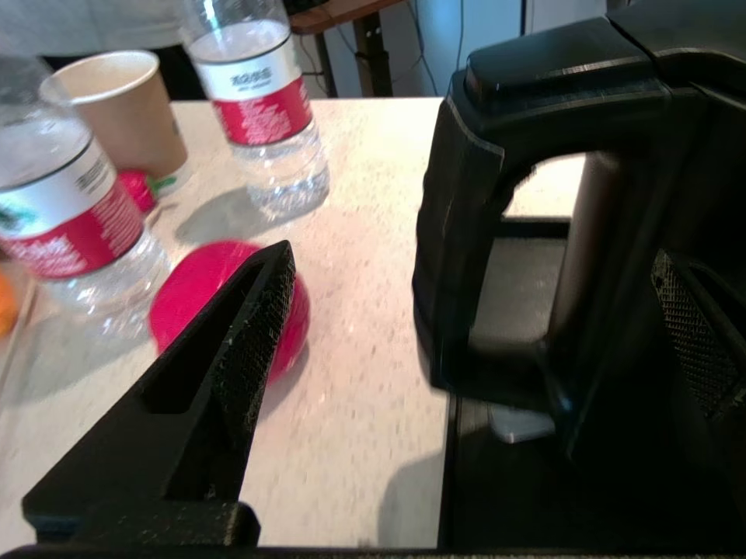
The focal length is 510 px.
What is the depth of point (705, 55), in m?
0.11
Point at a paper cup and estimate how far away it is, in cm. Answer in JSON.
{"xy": [118, 109], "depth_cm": 35.5}
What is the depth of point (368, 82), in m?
1.30
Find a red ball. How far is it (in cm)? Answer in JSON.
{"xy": [200, 272], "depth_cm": 24.6}
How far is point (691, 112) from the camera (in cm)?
11.3
